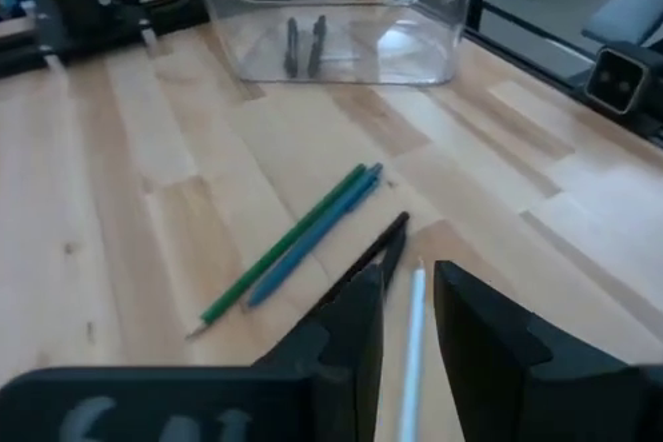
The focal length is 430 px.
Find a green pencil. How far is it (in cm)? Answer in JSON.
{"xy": [226, 301], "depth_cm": 26.0}
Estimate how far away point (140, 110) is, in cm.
42.9
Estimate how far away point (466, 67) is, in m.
0.451
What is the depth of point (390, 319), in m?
0.251
